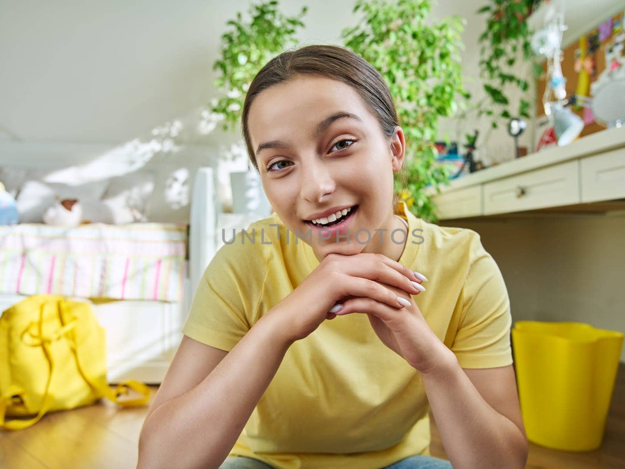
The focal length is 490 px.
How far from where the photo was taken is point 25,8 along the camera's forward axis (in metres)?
2.78

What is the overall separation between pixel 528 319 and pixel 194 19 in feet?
8.30

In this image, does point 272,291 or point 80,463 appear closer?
point 272,291

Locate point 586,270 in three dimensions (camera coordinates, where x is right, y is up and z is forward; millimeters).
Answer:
(1320, -174, 2339)

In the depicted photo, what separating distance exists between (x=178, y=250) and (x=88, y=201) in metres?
0.84

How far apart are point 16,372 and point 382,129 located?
5.02 ft

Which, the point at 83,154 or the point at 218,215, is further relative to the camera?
the point at 83,154

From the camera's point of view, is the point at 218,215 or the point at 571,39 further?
the point at 571,39

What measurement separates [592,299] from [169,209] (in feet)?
7.39

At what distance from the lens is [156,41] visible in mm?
2863

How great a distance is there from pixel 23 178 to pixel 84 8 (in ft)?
3.37

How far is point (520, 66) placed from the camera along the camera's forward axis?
277 cm

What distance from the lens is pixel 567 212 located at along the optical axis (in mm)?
2010

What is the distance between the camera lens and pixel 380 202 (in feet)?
2.23

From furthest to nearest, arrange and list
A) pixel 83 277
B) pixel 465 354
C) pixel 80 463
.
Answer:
pixel 83 277
pixel 80 463
pixel 465 354

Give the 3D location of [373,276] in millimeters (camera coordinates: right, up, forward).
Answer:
(78, -53, 618)

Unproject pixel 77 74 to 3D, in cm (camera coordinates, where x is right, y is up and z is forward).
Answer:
(-134, 92, 282)

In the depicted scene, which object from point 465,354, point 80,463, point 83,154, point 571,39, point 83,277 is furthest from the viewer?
point 83,154

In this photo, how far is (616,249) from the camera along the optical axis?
218 centimetres

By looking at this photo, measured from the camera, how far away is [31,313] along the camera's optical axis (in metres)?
1.71

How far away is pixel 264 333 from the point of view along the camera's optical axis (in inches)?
24.0

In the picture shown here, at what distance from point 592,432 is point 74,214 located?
223 cm

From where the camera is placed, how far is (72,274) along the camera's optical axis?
1902 millimetres
